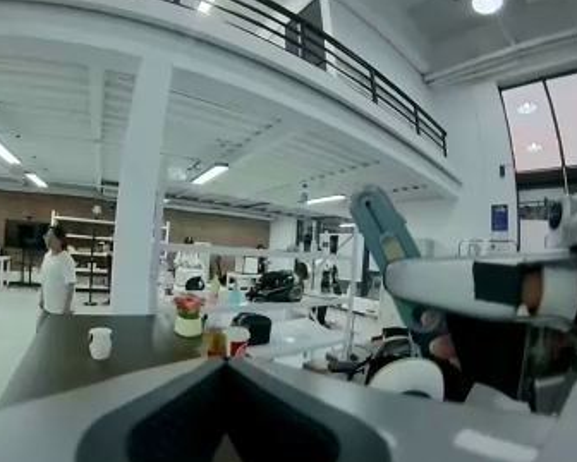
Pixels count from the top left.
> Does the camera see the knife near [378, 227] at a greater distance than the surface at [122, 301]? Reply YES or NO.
NO
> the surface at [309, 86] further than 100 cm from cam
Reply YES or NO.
YES
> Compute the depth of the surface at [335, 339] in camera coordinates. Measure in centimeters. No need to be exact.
around 246 cm
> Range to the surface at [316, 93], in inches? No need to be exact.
around 85 in
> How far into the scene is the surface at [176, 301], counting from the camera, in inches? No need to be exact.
around 38 in
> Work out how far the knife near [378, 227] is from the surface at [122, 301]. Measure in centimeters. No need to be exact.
around 143 cm
